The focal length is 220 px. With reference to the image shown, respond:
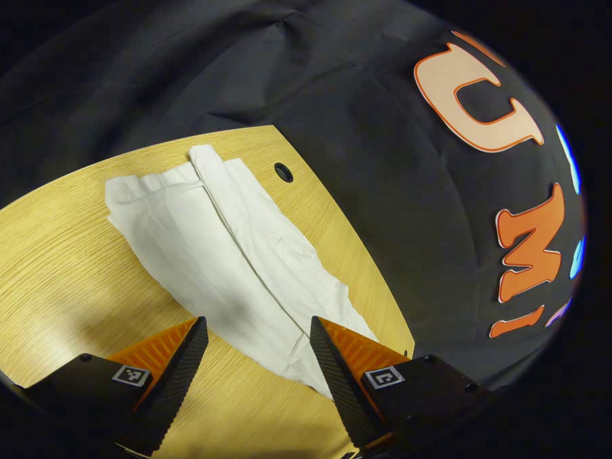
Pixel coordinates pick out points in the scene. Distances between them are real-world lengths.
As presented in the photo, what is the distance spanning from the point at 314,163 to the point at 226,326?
0.512 metres

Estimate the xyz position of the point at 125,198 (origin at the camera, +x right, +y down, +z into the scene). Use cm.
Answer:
(-17.5, -3.7, 15.3)

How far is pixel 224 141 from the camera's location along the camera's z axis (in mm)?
350

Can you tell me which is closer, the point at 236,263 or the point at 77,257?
the point at 77,257

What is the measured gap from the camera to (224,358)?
6.89 inches

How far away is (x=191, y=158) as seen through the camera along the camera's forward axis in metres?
0.248

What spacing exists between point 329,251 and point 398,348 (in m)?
0.524

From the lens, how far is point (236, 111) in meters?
0.413

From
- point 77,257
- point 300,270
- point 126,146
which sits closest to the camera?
point 77,257

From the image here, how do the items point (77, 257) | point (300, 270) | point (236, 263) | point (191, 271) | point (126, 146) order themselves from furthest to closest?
point (126, 146), point (300, 270), point (236, 263), point (191, 271), point (77, 257)

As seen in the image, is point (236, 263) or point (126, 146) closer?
point (236, 263)

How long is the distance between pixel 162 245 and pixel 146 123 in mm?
483

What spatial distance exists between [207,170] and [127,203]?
12.6 centimetres

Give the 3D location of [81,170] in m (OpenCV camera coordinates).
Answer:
(-0.238, -0.078, 0.126)

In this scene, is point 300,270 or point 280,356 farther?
point 300,270

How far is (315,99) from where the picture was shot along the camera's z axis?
453mm

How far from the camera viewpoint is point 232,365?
0.177 m

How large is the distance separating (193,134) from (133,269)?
0.419 meters

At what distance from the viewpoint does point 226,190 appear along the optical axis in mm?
265

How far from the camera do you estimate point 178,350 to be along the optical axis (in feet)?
0.261

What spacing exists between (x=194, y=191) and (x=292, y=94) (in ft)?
1.320

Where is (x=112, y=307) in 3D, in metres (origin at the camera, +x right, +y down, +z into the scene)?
(-0.160, 0.079, 0.115)

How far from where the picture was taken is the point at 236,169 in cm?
32.8
